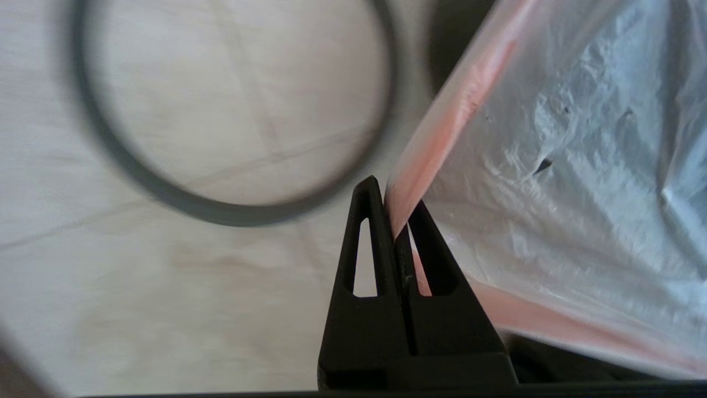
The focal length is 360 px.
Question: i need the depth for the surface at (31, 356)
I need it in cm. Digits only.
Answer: 32.5

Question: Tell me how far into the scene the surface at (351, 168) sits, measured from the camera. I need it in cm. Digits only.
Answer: 32.2

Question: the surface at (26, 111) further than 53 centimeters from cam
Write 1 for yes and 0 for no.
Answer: 0

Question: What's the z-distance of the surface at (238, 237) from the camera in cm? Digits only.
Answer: 32.2

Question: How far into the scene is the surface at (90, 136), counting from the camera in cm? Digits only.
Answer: 28.4

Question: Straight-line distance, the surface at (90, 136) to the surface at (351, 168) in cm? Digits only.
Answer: 21.2

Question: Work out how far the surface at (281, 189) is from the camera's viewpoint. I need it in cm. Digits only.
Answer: 31.8

